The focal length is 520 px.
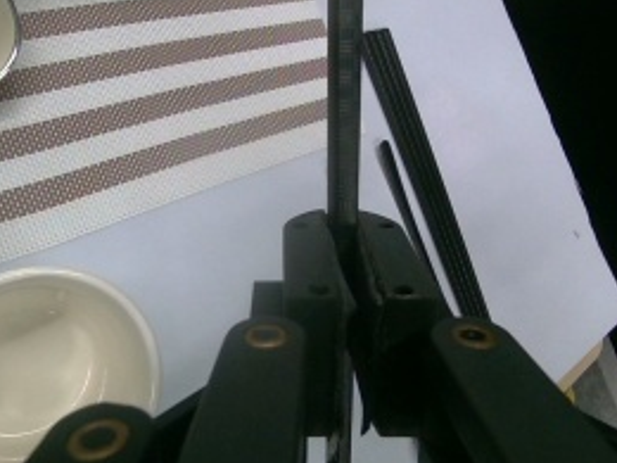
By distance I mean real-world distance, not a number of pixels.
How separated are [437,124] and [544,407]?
0.294m

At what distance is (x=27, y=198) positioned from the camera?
19.4 centimetres

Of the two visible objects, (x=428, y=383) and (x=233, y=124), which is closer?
(x=428, y=383)

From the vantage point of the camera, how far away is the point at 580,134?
0.499m

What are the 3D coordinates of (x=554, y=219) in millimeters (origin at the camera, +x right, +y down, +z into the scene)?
(181, -9, 388)

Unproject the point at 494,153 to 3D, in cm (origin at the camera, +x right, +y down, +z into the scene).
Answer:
(12.9, -5.5, 36.2)

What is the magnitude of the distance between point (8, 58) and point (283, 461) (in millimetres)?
187

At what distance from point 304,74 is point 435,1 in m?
0.138

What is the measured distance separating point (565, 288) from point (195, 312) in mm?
283

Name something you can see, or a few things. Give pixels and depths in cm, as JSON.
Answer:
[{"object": "black chopstick", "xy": [347, 81], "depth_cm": 9.1}, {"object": "white cups", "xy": [24, 376], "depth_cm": 18.0}]

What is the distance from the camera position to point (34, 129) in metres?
0.199

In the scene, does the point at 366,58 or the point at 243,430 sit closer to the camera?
the point at 243,430

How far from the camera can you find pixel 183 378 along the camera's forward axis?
21.7cm

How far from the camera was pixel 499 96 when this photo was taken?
376mm

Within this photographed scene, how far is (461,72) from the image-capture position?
0.357 meters

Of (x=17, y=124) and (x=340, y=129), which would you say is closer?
(x=340, y=129)

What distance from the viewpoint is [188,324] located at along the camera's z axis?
222mm

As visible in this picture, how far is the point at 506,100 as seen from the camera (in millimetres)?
380
